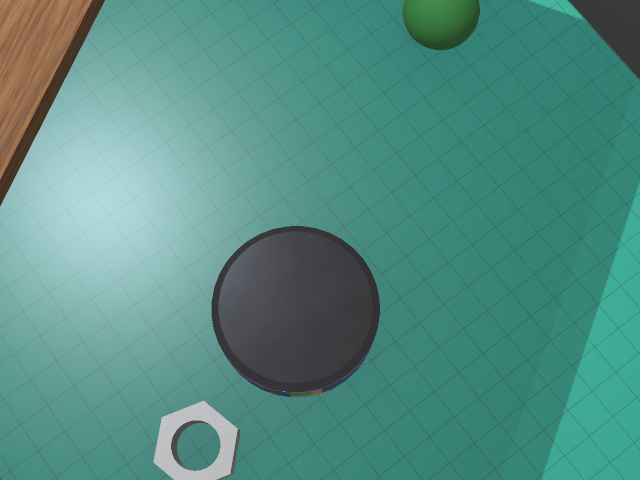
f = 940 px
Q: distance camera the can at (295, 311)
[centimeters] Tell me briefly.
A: 47.0 centimetres from the camera.
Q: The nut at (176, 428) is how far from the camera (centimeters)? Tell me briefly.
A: Maybe 46.9 centimetres.
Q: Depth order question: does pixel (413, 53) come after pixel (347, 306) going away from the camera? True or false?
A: True.
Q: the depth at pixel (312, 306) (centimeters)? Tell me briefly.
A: 47.0 centimetres or so.
